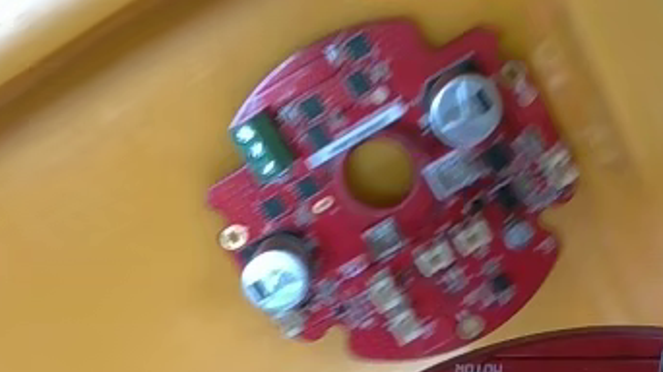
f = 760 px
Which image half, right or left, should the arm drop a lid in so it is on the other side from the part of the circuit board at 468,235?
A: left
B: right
A
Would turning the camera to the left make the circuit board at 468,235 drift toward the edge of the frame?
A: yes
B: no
A
